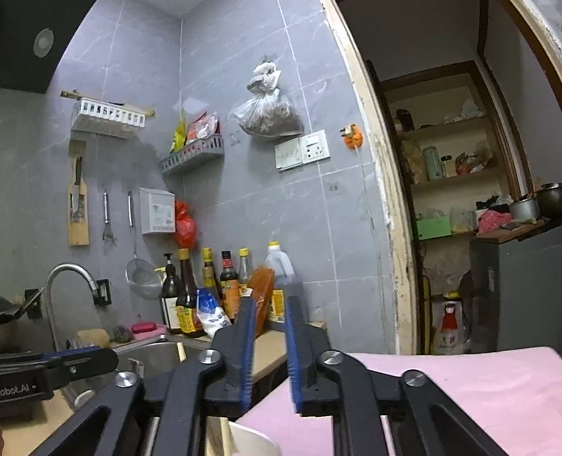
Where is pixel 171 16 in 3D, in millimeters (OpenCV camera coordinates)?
(-586, -1188, 1089)

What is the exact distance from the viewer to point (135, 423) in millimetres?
49

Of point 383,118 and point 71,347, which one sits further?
point 383,118

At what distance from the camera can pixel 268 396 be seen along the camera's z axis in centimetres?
36.7

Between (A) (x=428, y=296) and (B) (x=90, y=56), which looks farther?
(A) (x=428, y=296)

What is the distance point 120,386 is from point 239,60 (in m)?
1.11

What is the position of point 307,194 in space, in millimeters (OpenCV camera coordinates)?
(76, -95, 781)

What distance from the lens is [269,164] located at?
848mm

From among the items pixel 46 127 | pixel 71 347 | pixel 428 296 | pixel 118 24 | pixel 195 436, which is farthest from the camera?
pixel 428 296

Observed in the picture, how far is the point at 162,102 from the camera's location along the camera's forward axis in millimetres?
1013

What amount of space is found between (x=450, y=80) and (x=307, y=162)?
171.7 centimetres

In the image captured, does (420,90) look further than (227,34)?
Yes

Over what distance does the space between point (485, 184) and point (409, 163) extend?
1.966 ft

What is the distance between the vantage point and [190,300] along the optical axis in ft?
2.41

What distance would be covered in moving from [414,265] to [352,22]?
66.11 inches

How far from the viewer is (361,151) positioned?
0.70 meters

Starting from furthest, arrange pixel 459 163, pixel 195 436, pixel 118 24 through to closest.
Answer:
1. pixel 459 163
2. pixel 118 24
3. pixel 195 436

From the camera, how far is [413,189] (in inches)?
71.14

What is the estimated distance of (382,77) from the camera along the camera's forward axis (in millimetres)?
1752

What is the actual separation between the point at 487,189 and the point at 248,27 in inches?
70.08

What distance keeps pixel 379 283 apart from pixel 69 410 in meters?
0.75

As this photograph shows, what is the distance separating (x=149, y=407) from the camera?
5.8cm

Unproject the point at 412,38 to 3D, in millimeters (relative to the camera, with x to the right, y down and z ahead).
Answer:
(1029, -1451, 1541)
